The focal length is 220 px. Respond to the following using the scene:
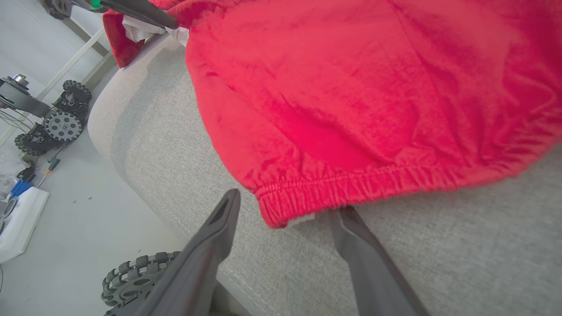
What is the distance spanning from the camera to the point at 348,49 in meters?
0.125

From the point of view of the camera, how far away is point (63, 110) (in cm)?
133.6

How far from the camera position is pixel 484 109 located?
8.4 centimetres

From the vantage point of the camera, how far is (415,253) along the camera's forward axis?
0.086 meters

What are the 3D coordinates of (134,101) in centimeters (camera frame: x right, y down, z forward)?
(-20.0, -7.8, 29.3)

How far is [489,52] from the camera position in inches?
3.37

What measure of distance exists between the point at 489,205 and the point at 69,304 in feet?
3.828

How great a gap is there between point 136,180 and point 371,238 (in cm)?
23.8

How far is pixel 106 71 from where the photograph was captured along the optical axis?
1727 millimetres

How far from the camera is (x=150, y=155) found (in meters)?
0.221

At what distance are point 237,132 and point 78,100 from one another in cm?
202.1

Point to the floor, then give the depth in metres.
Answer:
(79,219), 0.947 metres

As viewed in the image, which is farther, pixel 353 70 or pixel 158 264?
pixel 158 264

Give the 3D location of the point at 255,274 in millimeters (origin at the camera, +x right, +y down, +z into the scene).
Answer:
(-13, 64, 119)

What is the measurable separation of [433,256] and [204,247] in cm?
8.7

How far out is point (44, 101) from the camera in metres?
1.471

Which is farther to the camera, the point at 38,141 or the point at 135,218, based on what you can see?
the point at 38,141

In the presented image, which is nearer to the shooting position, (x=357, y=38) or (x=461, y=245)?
(x=461, y=245)
